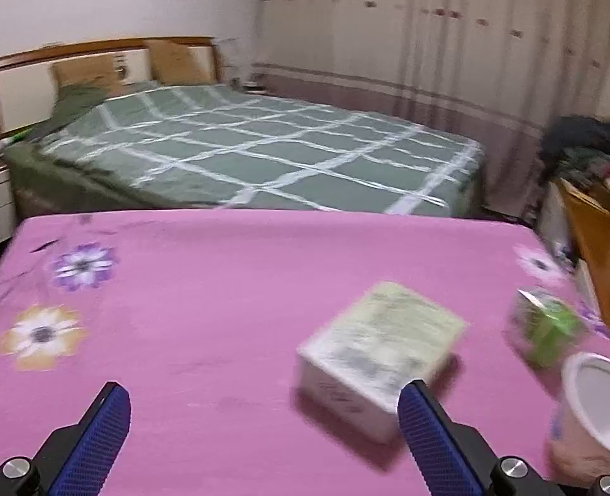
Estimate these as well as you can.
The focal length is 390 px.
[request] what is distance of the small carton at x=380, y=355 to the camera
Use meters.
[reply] 0.229 m or so.
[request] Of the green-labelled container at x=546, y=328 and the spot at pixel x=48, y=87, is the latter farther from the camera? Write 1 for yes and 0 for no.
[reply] 1
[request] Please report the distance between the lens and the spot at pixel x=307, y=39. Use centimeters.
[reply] About 303.6 cm from the camera.
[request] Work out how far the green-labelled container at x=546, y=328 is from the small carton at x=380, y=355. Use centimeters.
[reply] Around 16.0 cm.
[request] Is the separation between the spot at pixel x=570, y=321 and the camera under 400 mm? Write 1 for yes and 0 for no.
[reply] 1
